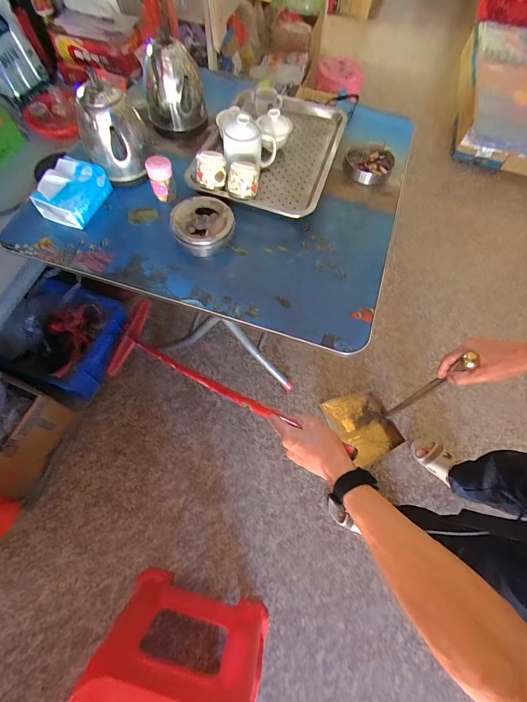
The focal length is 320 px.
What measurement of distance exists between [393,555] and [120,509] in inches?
40.07

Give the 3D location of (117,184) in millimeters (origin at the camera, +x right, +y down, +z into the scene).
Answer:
(-320, -365, 704)

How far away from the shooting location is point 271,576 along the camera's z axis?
1019 mm

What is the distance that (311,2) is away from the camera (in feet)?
6.310

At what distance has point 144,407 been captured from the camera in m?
1.221

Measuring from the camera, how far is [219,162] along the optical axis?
0.639 metres

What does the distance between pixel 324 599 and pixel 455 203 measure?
1.924 metres

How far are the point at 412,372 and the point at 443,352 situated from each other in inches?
5.49

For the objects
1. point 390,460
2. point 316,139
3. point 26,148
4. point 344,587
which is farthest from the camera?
point 390,460

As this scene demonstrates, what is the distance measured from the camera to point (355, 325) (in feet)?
1.994

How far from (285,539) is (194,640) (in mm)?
380

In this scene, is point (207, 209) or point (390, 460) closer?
point (207, 209)

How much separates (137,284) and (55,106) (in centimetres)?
79.8

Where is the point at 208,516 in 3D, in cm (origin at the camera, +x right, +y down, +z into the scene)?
(-18.5, 56.1, 108.9)

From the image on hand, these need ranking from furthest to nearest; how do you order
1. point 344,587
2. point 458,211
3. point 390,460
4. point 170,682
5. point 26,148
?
point 458,211 → point 390,460 → point 344,587 → point 26,148 → point 170,682

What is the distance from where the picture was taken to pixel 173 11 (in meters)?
1.079

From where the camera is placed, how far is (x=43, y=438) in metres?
1.007

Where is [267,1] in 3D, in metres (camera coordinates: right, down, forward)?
(0.023, -2.104, 1.940)

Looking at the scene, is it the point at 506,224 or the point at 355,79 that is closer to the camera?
the point at 506,224

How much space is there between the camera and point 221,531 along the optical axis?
107.9cm

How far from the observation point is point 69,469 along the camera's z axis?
1127mm

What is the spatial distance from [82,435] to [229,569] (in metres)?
0.688

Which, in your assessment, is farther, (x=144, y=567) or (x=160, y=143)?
(x=144, y=567)
